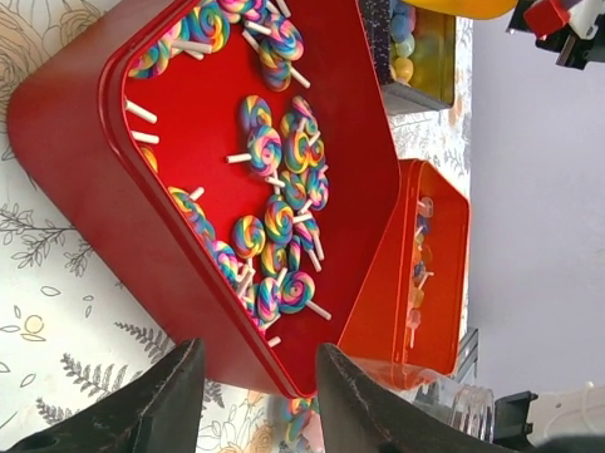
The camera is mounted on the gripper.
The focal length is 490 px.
From the fingertips, the distance to the red tray @ (68,124) comes to nine centimetres.
